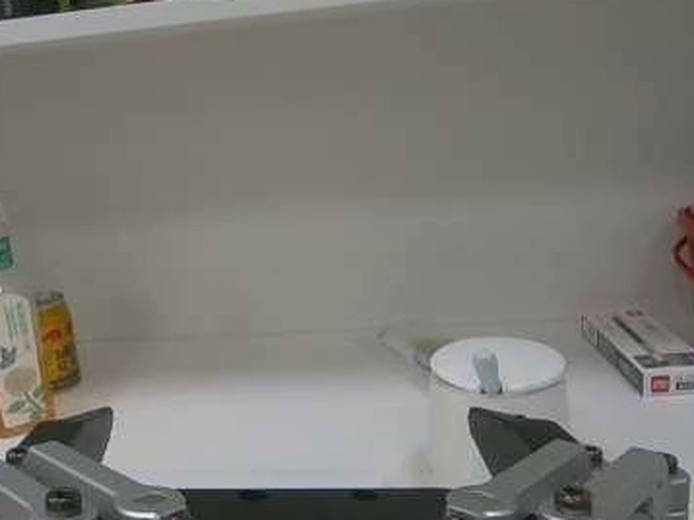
Range to the point at column 245, row 227? Don't use digits.
=> Eighty-one centimetres.
What depth would a depth sensor at the camera report for the point at column 677, row 33? Don't use digits.
=> Seventy-five centimetres.
Which object has the greater depth, the point at column 161, row 326 or the point at column 607, row 429?
=> The point at column 161, row 326.
How far is the point at column 92, row 24 away from the point at column 479, row 344? Don't use digits.
=> Thirty-six centimetres.
please estimate depth for the point at column 479, row 344
Don't use digits.
=> Fifty-three centimetres.
Pick the nearer of the point at column 512, row 43 and the point at column 92, row 24.
=> The point at column 92, row 24.
distance from the point at column 245, row 227 to the point at column 161, row 326? Don't use digits.
=> Fifteen centimetres.
